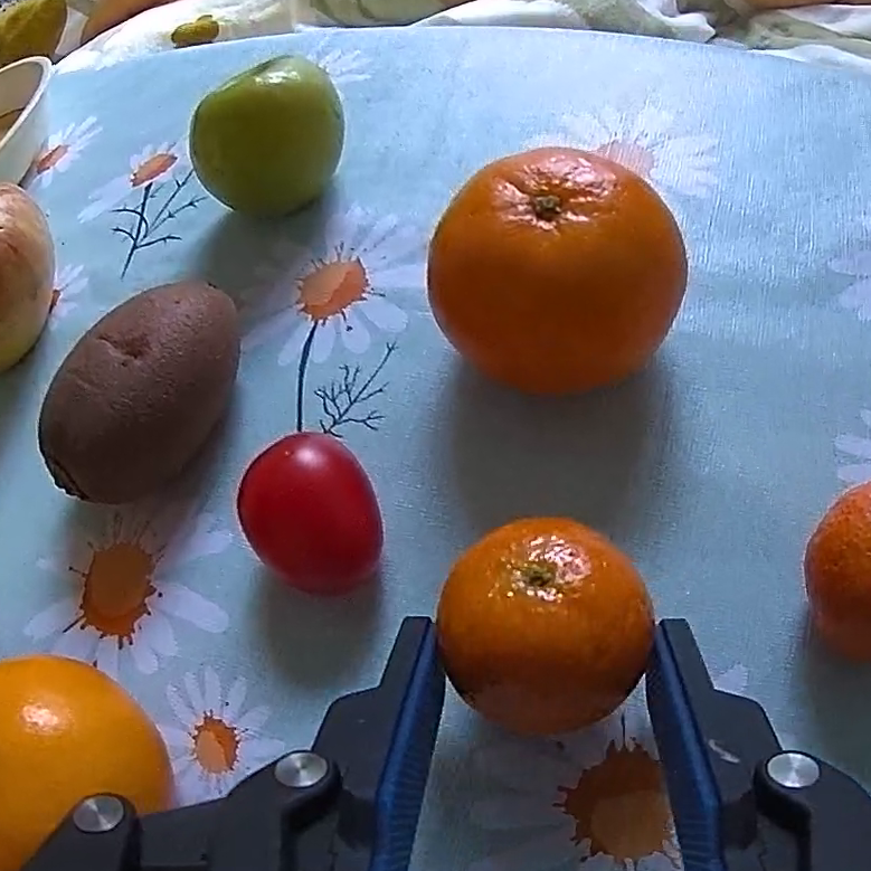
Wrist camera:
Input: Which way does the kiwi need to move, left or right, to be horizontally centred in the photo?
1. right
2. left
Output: 1. right
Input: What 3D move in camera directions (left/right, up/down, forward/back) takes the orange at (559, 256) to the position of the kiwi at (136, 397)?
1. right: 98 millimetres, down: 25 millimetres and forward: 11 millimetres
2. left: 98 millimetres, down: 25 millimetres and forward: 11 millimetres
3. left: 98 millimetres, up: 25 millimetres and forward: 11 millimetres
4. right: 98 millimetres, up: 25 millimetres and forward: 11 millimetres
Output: 2. left: 98 millimetres, down: 25 millimetres and forward: 11 millimetres
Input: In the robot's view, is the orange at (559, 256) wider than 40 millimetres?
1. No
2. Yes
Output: 2. Yes
